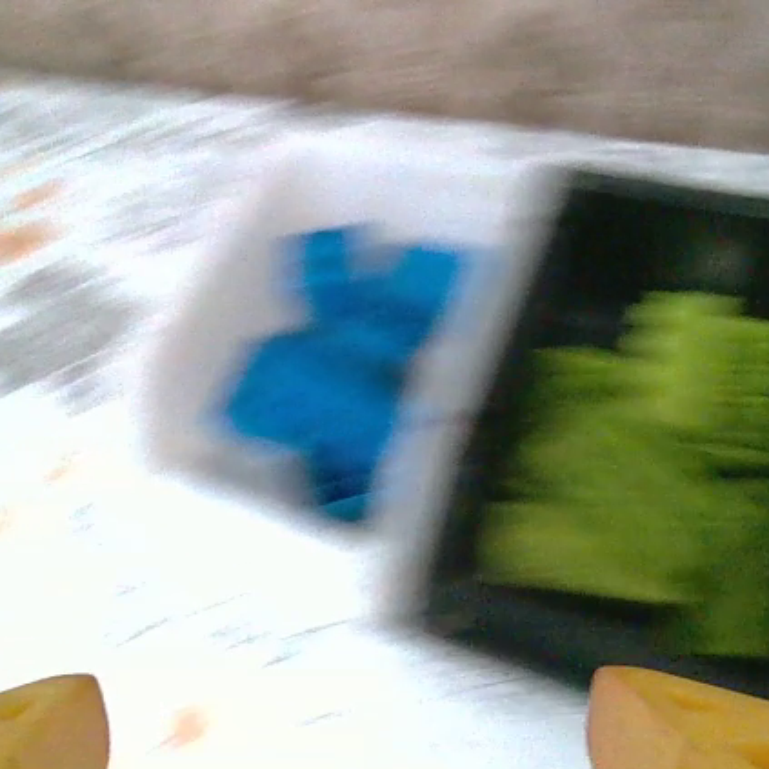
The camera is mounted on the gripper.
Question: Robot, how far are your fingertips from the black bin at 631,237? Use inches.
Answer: 9.4 inches

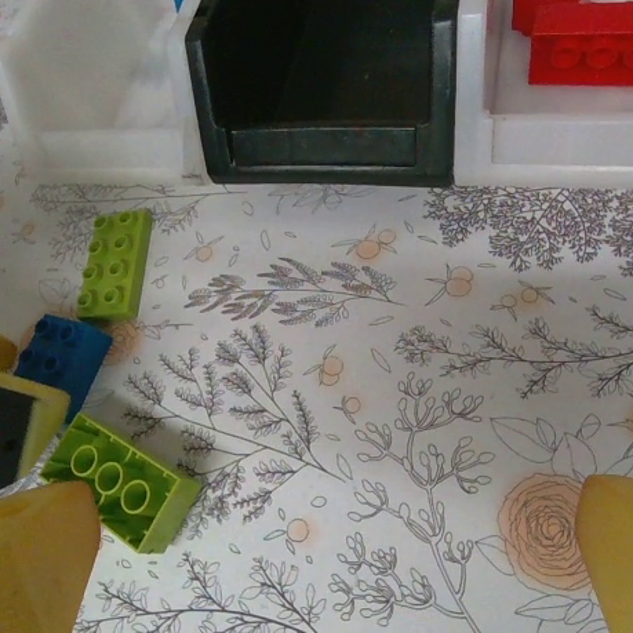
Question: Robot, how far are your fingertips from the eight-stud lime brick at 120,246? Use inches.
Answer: 9.5 inches

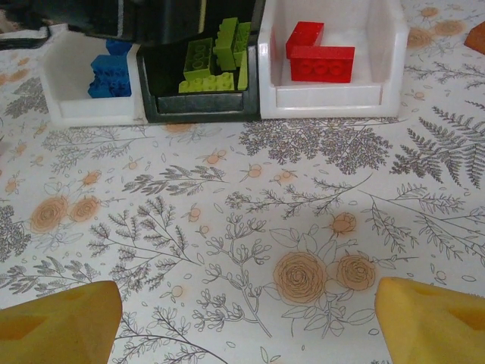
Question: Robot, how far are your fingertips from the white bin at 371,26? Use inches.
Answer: 13.2 inches

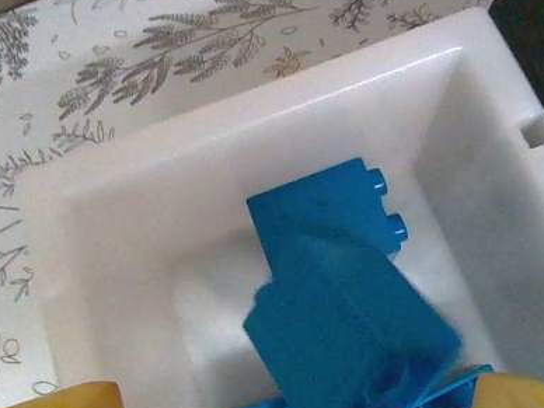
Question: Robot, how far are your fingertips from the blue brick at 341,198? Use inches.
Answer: 3.2 inches

